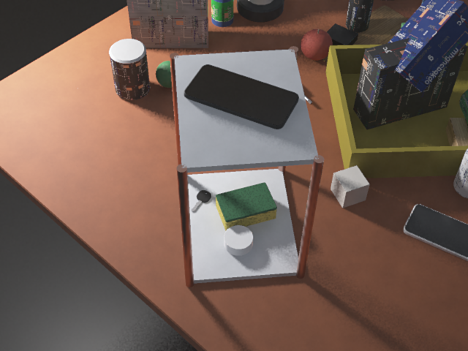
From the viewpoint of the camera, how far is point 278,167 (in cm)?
135.8

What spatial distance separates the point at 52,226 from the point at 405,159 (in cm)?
139.9

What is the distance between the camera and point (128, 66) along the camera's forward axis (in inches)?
55.55

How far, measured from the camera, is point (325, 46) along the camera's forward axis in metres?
1.53

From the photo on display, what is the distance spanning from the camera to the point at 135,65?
141.4cm

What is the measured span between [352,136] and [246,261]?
1.036ft

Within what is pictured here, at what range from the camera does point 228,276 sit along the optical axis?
120.9cm

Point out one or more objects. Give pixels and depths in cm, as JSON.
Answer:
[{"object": "can", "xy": [129, 69], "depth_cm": 141.6}, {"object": "box", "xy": [342, 35], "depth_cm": 159.6}]

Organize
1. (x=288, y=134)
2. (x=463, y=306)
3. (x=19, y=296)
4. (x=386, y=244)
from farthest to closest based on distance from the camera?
(x=19, y=296) > (x=386, y=244) > (x=463, y=306) > (x=288, y=134)

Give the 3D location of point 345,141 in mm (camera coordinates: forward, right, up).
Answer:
(1357, 213, 65)

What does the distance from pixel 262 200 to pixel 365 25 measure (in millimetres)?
576

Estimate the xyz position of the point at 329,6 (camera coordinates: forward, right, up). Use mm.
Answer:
(1697, 228, 403)

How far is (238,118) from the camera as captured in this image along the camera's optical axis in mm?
1033

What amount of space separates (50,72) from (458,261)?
92.4 cm

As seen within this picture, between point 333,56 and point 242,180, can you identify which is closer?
point 242,180

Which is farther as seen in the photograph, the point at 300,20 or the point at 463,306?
the point at 300,20

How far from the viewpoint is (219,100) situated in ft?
3.43

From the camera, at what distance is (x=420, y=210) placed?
4.278ft
